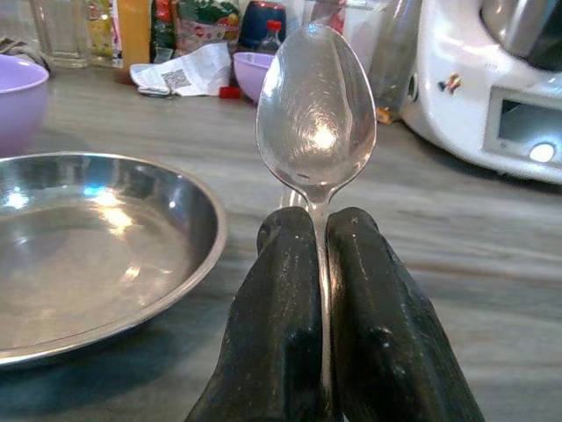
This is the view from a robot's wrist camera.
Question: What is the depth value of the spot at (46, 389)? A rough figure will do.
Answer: 13 cm, roughly.

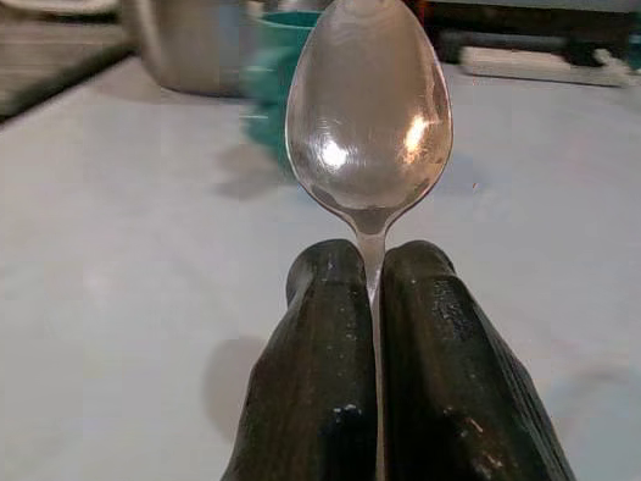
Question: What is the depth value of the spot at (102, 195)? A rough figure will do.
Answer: 30 cm, roughly.

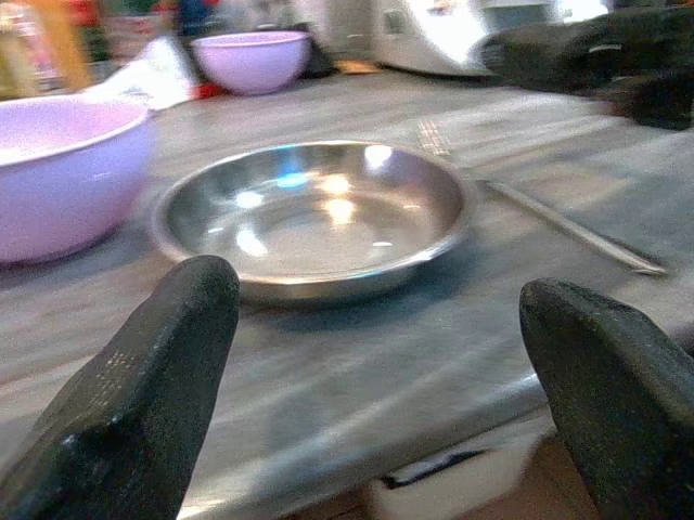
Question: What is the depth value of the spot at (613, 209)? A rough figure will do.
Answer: 26 cm, roughly.

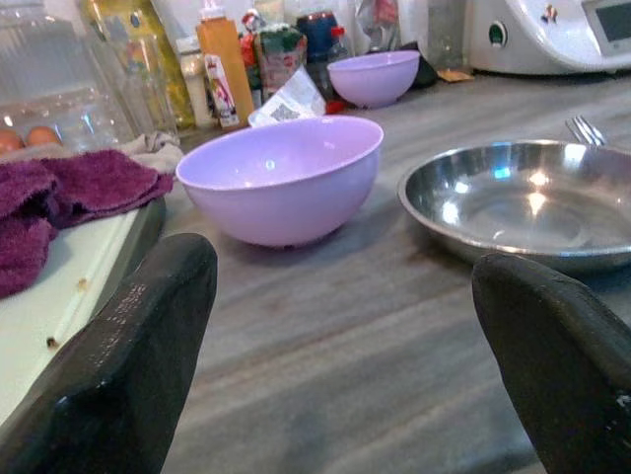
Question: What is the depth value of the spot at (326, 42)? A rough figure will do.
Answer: 66 cm, roughly.

